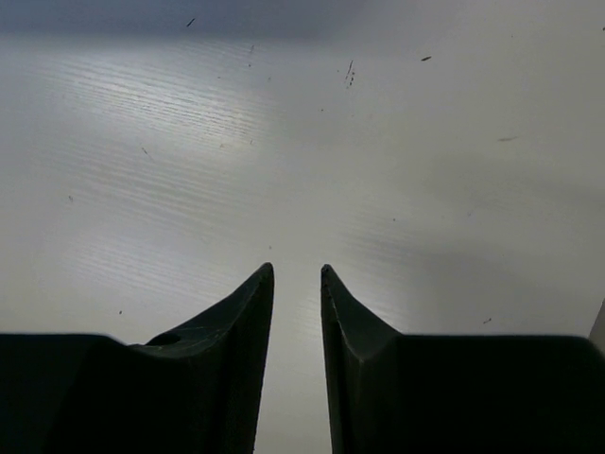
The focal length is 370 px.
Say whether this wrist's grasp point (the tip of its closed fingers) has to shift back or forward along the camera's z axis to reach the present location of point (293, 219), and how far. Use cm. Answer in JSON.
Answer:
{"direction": "forward", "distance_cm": 13.1}

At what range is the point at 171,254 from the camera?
0.950ft

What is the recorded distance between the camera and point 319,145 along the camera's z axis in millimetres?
269

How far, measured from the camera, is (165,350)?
0.067m

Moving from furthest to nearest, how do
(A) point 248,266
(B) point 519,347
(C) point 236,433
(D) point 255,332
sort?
(A) point 248,266, (D) point 255,332, (C) point 236,433, (B) point 519,347

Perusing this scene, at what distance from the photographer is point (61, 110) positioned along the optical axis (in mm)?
273

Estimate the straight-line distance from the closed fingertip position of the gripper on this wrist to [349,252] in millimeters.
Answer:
139

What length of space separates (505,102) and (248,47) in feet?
0.604

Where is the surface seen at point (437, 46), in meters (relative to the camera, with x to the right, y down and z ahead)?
(0.087, -0.122, 0.253)

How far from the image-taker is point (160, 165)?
0.277 m

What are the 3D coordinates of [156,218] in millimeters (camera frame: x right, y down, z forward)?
(-119, -5, 285)

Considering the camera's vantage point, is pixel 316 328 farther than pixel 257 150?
Yes

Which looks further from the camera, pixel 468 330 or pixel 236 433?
pixel 468 330

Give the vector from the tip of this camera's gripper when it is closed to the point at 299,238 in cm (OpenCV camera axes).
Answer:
(-0.3, -0.8, 13.4)

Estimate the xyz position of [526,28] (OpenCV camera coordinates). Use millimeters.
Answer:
(145, -132, 248)

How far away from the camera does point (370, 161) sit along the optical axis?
0.270 meters

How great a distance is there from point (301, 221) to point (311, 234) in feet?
0.040

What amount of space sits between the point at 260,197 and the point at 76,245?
6.06 inches

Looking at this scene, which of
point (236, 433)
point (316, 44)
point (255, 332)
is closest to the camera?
point (236, 433)

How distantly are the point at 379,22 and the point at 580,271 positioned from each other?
23.6cm

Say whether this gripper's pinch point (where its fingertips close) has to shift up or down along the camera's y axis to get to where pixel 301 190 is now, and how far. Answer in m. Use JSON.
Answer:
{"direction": "up", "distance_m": 0.044}

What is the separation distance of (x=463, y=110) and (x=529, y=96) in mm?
46

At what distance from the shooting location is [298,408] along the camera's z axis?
310mm

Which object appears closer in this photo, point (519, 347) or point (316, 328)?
point (519, 347)

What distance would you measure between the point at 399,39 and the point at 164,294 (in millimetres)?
259

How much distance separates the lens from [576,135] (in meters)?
0.260

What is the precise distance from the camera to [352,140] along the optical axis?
26.8 centimetres
